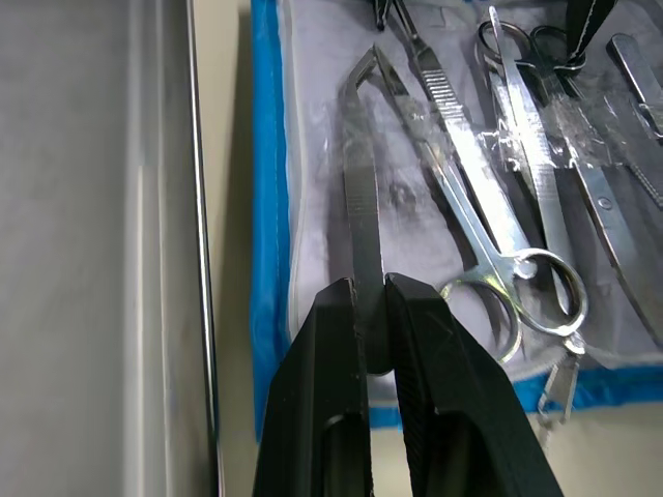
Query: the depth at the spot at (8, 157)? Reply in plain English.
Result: Close to 15.3 centimetres.
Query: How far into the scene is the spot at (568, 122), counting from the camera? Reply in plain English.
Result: Close to 15.0 centimetres.
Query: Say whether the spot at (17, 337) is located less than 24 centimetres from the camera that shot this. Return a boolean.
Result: true
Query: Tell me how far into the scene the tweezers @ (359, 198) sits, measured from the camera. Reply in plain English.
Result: Roughly 12.1 centimetres.
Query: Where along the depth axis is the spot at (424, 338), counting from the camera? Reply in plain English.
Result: The camera is 7.2 centimetres from the spot at (424, 338).
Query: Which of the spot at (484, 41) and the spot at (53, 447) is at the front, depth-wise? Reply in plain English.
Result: The spot at (53, 447) is closer to the camera.
